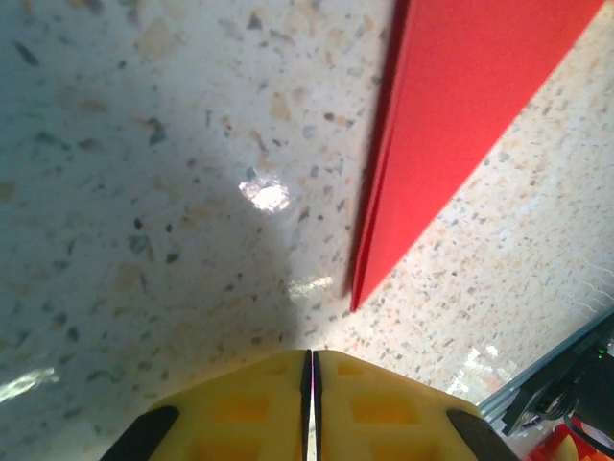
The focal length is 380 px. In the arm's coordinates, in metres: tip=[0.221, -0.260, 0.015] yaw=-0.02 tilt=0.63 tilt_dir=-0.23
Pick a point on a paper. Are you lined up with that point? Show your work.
Paper: at (460, 115)
Going straight down, the gripper lands at: (298, 350)
Gap right in the picture ≈ 0.044 m
Gap up in the picture ≈ 0.054 m
Picture right, in the arm's axes = (cos(yaw), sin(yaw)) = (cos(-0.02), sin(-0.02)) = (1.000, -0.020)
Picture up, in the arm's axes = (-sin(yaw), cos(yaw)) = (0.020, 1.000)
Move = gap right × picture right + gap up × picture up = 0.044 × (1.000, -0.020) + 0.054 × (0.020, 1.000) = (0.045, 0.053) m
Target = tip + move = (0.221, -0.260) + (0.045, 0.053) = (0.266, -0.207) m
Length of the move = √(0.045² + 0.053²) = 0.070 m
Lined up (within 0.02 m)? 0.070 ≥ 0.02, so no
